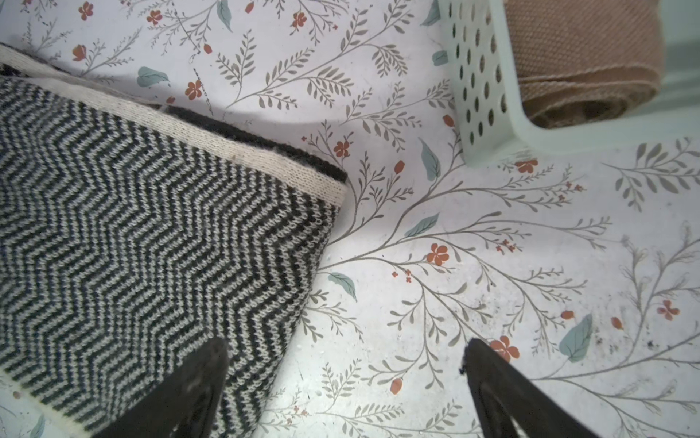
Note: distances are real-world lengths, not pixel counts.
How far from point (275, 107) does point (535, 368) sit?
27.0 cm

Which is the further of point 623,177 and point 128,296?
point 128,296

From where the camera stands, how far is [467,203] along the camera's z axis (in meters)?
0.184

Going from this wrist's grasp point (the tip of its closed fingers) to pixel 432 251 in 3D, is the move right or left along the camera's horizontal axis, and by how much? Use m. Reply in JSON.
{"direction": "right", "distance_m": 0.064}

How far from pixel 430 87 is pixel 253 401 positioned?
0.261 m

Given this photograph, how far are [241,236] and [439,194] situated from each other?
15.4 centimetres

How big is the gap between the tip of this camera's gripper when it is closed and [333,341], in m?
0.100

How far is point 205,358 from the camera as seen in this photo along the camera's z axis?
8.2cm

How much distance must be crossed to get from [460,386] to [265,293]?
0.154m

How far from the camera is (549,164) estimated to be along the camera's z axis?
0.180 metres

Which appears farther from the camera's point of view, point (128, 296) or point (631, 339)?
point (128, 296)

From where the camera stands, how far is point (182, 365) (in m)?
0.077

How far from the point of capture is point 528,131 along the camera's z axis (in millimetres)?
104

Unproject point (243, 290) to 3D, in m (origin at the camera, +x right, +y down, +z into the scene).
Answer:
(-0.078, 0.053, 0.184)

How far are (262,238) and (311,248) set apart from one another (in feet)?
0.123

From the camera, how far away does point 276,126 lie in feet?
0.678

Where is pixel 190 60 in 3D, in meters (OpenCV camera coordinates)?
(-0.142, -0.131, 0.221)

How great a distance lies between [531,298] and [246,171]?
0.741ft

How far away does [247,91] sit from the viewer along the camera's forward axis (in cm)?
21.2

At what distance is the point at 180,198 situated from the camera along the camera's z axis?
0.194 metres

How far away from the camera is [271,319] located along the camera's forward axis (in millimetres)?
182

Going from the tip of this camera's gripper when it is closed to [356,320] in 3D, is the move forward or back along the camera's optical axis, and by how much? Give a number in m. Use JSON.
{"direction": "forward", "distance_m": 0.091}

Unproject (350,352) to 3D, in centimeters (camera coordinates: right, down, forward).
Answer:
(0.2, 9.6, 18.5)

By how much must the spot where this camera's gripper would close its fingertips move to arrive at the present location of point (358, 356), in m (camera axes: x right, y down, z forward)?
(0.008, 0.048, 0.089)
